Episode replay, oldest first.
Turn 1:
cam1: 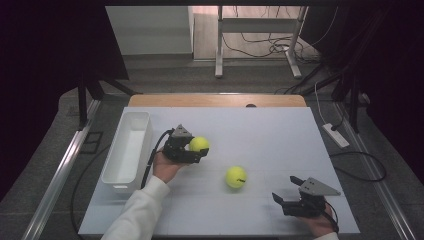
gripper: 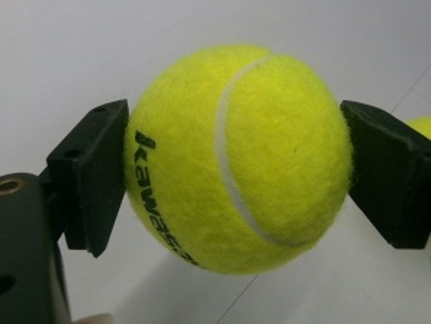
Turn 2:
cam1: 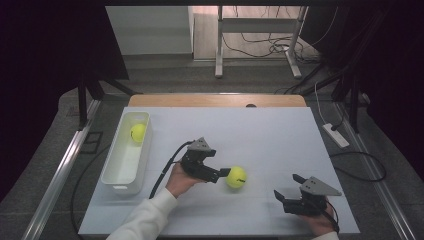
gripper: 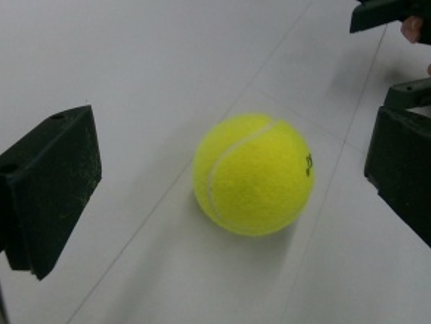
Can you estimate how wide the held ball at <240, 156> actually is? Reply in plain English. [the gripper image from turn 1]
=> I'd put it at 6.6 centimetres.
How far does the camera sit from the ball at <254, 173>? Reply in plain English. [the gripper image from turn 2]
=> Maybe 14.4 centimetres.
